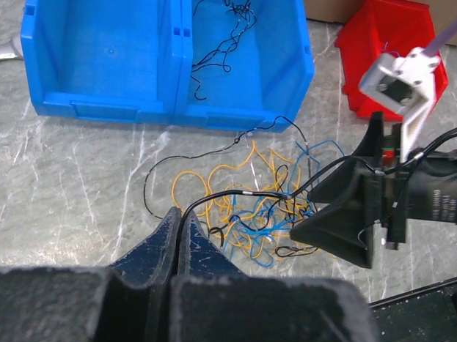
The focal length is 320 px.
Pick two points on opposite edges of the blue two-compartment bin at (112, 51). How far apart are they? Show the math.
Actual size ~ 30.1 cm
Opposite edges: (26, 65), (312, 65)
Size in the image = 312 - 26 = 286 px
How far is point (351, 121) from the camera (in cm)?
49.4
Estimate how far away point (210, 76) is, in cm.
45.1
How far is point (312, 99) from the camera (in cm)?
48.9
